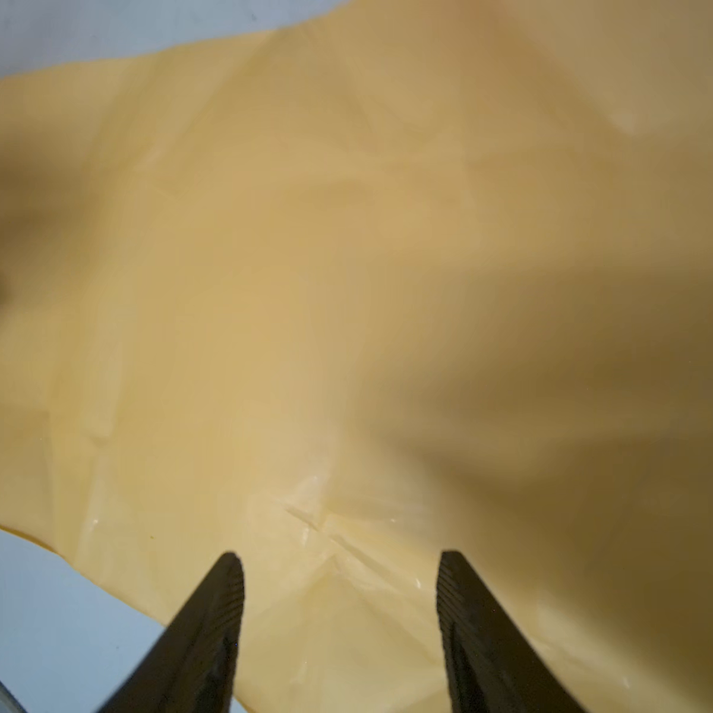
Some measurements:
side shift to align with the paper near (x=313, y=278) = Left 0.8 cm
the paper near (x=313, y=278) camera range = 15.5 cm
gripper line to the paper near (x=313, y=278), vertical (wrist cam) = Up 4.0 cm
